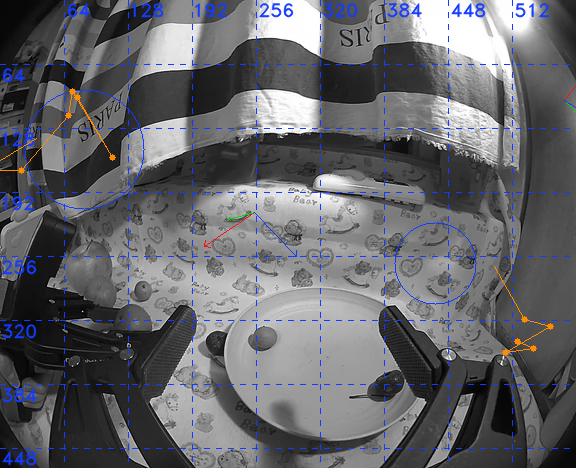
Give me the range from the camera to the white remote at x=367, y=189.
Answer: The camera is 240 mm from the white remote at x=367, y=189.
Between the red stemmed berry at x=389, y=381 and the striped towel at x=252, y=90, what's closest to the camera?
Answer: It's the red stemmed berry.
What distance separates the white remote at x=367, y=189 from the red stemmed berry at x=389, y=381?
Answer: 203 mm
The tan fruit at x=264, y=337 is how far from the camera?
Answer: 199 mm or so.
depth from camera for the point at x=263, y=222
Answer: The camera is 273 mm from the point at x=263, y=222.
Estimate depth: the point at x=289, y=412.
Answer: I'd estimate 138 mm.
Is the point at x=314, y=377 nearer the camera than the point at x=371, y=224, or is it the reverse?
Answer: It looks like the point at x=314, y=377 is nearer.
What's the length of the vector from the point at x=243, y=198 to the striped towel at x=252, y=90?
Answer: Estimated: 134 mm.
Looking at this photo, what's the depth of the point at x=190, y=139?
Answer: It's 225 mm away.
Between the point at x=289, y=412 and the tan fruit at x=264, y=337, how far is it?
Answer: They're about 79 mm apart.
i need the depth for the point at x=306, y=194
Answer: 261 mm, roughly.
